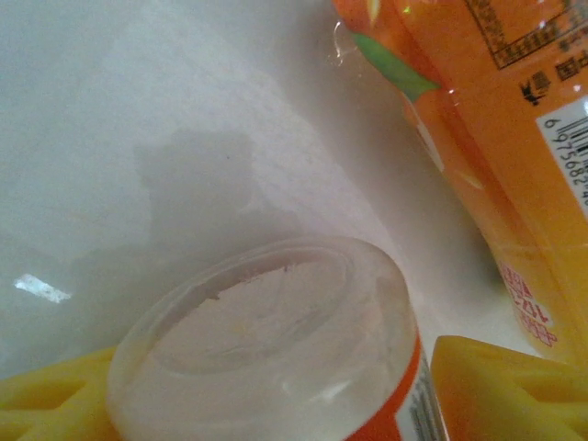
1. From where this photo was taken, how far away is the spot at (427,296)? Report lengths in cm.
Estimated at 12 centimeters.
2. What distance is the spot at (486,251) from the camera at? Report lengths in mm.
Roughly 124 millimeters.
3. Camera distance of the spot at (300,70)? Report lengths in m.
That's 0.10 meters.
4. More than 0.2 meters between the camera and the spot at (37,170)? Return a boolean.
false
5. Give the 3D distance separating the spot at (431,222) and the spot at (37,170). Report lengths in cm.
Estimated: 11 centimeters.
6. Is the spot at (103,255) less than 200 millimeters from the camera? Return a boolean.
true
